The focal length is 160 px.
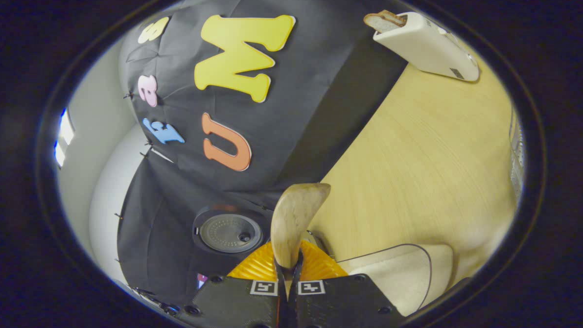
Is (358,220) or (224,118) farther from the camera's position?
(224,118)

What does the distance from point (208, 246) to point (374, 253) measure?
1.484ft

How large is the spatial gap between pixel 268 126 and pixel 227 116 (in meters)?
0.180

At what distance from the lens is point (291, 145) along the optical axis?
25.65 inches

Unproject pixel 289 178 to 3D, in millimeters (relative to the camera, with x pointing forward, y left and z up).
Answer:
(824, 9, -82)

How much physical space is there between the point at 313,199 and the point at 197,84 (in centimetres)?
65.4

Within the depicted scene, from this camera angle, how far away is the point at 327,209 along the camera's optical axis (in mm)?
573

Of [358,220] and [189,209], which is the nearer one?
[358,220]

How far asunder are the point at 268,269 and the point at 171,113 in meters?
0.869

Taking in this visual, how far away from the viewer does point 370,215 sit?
345mm

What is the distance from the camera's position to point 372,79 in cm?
38.8

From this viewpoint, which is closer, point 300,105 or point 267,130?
point 300,105

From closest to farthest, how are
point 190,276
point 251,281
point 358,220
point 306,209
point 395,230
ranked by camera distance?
point 251,281 < point 306,209 < point 395,230 < point 358,220 < point 190,276

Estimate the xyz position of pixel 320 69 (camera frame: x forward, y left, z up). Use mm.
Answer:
(394, -87, 320)

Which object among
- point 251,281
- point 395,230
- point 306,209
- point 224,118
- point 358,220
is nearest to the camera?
point 251,281

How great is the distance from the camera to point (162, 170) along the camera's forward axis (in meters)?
0.904

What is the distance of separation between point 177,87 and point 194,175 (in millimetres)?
685

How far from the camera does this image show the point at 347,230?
39.6 centimetres

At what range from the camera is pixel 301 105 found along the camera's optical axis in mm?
506

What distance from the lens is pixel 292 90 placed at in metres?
0.468

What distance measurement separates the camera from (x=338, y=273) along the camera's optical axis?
73 millimetres

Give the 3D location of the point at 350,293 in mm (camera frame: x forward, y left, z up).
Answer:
(48, -30, -69)

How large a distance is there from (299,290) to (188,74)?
72.6 centimetres
